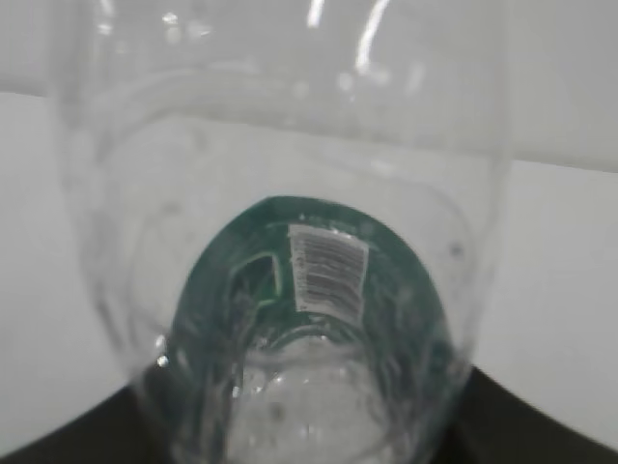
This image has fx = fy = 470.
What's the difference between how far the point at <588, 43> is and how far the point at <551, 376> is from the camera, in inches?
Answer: 5.5 in.
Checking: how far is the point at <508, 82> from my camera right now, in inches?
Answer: 16.1 in.
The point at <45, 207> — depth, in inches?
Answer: 13.6 in.
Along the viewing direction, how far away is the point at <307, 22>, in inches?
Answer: 15.0 in.
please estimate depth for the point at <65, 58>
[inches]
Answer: 17.1 in.
